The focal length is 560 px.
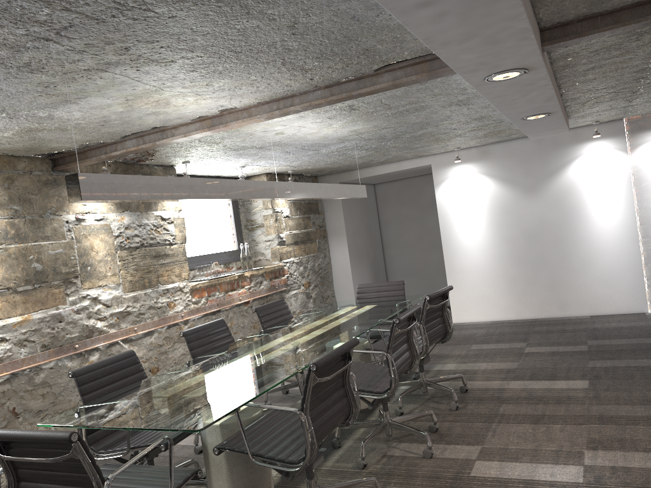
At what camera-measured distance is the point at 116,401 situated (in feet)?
8.76

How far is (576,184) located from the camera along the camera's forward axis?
6417 mm

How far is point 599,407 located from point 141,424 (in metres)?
2.89

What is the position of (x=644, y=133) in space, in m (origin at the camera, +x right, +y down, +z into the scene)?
(2.40, -0.83, 4.25)

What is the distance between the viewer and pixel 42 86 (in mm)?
2394

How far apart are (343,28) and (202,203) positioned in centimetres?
408

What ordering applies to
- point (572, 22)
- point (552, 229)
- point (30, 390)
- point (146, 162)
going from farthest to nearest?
1. point (552, 229)
2. point (146, 162)
3. point (30, 390)
4. point (572, 22)

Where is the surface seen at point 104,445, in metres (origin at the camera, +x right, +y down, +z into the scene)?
(-1.15, 1.05, 2.93)

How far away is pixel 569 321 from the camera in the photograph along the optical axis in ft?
20.8

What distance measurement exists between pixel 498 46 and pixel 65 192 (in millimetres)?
3116

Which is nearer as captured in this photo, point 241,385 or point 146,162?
point 241,385

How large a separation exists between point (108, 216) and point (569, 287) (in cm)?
506

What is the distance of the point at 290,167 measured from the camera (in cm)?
637

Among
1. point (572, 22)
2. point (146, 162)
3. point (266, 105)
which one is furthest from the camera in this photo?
point (146, 162)

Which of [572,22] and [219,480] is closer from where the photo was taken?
[572,22]

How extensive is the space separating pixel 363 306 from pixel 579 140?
3478mm

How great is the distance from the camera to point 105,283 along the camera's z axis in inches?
167

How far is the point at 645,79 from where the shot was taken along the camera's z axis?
12.2 feet

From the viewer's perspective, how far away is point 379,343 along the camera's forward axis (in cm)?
431

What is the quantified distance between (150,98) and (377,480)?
221cm

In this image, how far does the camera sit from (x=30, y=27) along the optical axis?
5.93ft

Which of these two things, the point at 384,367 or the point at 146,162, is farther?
the point at 146,162

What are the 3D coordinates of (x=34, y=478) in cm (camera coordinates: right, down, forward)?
(-107, 86, 207)
